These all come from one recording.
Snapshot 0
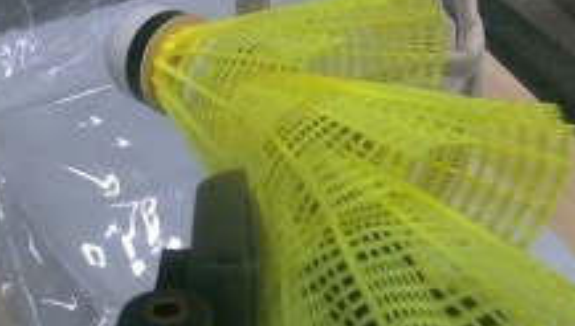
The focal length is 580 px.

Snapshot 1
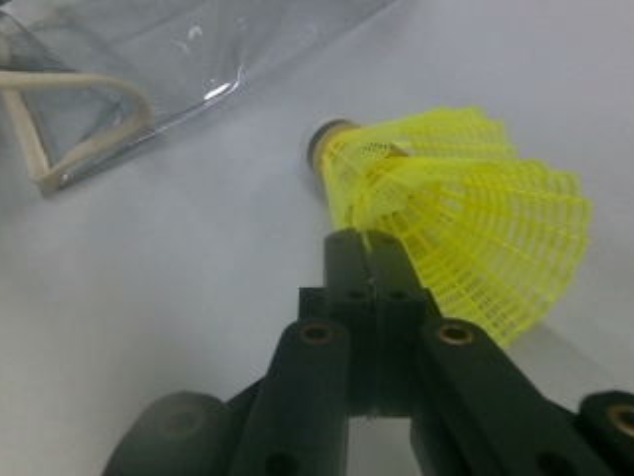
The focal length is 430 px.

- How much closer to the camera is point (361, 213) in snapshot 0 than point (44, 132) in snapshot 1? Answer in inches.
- 6.4 in
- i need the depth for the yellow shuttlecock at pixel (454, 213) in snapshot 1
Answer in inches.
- 5.8 in
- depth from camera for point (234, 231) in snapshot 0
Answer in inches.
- 3.4 in
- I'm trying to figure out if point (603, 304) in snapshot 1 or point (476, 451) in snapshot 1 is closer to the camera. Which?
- Point (476, 451) in snapshot 1
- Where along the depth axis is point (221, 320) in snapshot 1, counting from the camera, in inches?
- 6.4 in
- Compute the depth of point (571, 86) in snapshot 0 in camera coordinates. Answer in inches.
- 60.6 in
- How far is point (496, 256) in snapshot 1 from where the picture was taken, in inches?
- 5.4 in
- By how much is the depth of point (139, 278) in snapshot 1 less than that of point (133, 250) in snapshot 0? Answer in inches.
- 6.3 in
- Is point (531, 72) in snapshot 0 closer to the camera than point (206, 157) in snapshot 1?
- No
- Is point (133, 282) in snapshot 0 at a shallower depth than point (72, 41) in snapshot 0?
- Yes
